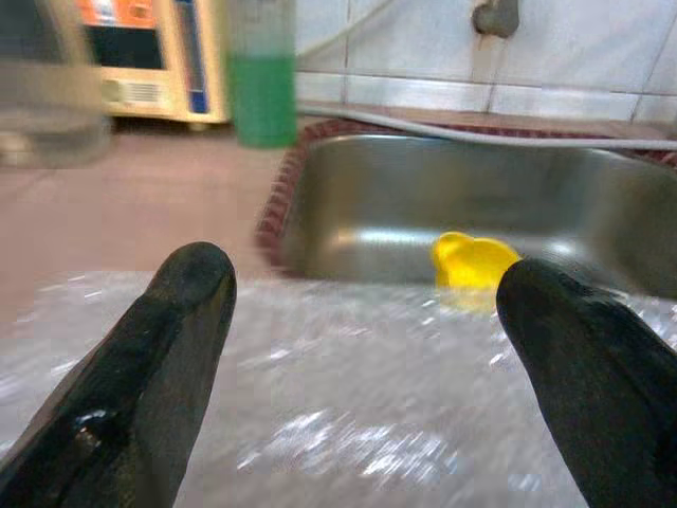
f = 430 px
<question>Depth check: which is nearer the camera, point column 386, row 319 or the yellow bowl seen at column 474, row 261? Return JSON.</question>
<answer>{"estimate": "point column 386, row 319"}</answer>
